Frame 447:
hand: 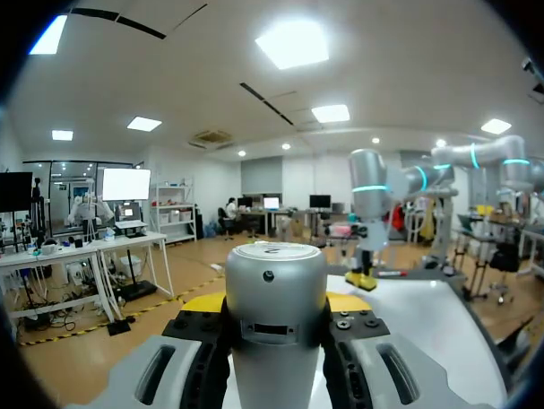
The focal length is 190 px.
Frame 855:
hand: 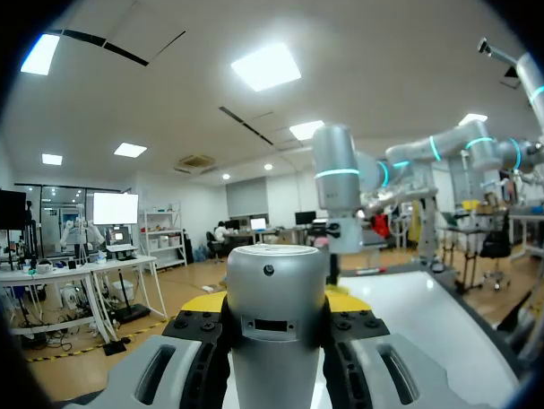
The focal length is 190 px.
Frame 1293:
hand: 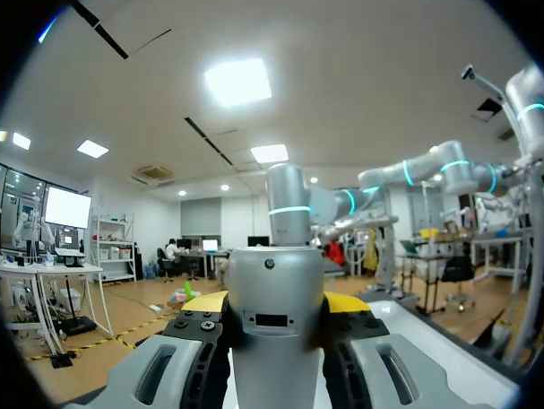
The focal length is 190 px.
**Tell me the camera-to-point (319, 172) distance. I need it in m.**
4.25 meters

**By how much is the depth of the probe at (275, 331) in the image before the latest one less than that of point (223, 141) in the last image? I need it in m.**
2.89 meters

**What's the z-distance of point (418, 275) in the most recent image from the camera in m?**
2.67 meters

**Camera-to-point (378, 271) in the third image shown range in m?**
1.90 meters

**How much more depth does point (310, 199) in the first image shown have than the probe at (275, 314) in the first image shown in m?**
4.50 meters

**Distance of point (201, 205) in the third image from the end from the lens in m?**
5.21 meters

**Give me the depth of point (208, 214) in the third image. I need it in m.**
5.52 meters

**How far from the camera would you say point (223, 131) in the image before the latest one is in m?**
3.10 meters

